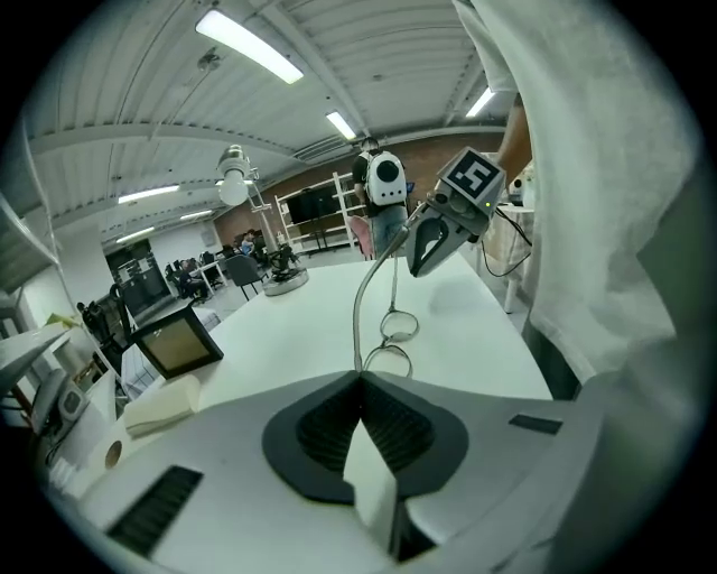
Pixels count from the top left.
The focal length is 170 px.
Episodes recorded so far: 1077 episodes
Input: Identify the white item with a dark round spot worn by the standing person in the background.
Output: It is a backpack.
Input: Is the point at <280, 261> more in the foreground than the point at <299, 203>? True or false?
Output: true
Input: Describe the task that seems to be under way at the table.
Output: Two grippers seem to be handling a thin wire-like item with two round loops above a white table.
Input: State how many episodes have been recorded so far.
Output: So far, 1077 episodes have been recorded.
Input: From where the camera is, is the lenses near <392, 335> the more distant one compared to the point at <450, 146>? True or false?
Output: false
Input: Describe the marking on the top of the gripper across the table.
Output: It has a square black-and-white marker with a blocky pattern.
